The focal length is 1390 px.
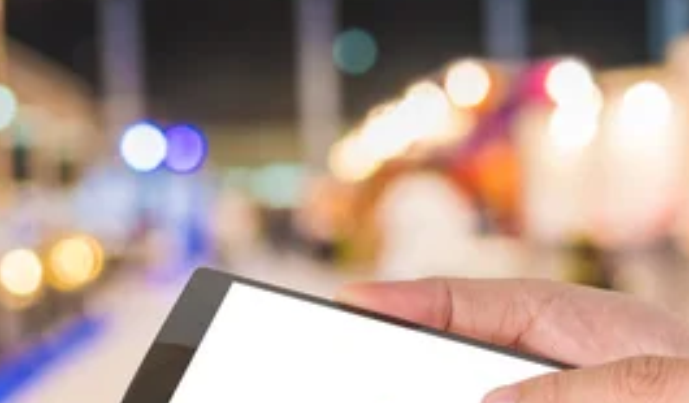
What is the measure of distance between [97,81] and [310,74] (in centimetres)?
327

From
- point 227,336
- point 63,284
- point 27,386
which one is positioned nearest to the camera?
point 227,336

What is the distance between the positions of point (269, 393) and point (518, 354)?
0.22 metres

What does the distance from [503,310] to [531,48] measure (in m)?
20.2

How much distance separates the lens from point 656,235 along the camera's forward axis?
9.52 meters

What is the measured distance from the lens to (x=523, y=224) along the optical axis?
13.8 metres

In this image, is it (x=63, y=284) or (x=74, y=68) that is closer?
(x=63, y=284)

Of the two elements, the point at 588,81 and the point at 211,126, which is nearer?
the point at 588,81

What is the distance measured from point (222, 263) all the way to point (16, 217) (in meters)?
10.8

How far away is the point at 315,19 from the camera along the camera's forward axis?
2138cm

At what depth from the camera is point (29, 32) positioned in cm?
2130

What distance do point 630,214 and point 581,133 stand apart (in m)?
1.27

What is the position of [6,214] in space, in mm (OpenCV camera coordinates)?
(-2383, 92, 9958)

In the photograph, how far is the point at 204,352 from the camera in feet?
3.91

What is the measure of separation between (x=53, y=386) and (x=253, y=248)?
16.3m

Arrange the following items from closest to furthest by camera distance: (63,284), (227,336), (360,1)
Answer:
1. (227,336)
2. (63,284)
3. (360,1)

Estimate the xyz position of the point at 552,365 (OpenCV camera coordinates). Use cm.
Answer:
(18, 14, 120)

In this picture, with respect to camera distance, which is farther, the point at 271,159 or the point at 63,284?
the point at 271,159

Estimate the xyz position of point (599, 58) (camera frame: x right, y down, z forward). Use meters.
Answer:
(3.89, -2.18, 21.11)

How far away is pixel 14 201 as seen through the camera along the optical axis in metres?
10.3

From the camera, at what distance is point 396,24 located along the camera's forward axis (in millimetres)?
21243

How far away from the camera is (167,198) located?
23.6 m

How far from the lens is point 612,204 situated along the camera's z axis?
11.4 m
